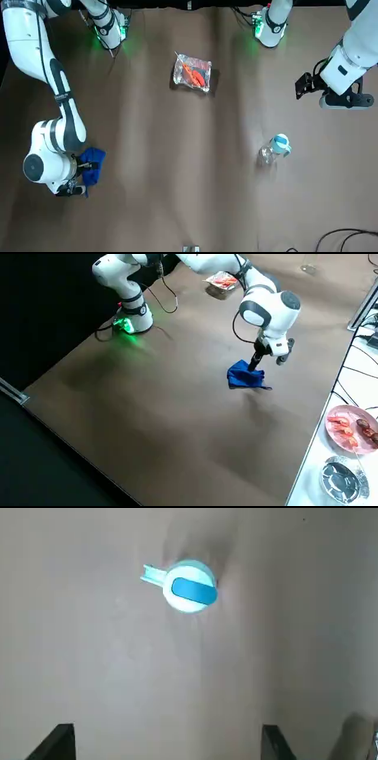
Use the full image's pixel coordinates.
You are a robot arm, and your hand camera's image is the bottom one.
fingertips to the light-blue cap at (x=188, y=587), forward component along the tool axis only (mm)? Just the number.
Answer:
218
